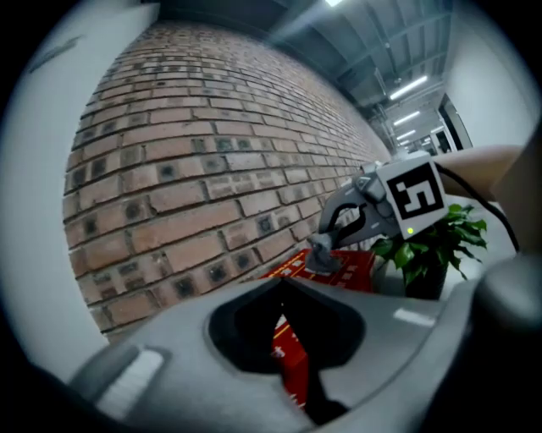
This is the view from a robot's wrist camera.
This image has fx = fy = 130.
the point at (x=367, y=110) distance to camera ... 234.3 cm
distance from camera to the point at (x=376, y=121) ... 257.9 cm
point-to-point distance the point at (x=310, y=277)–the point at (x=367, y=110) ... 424.4 cm
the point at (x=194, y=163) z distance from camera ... 25.2 cm
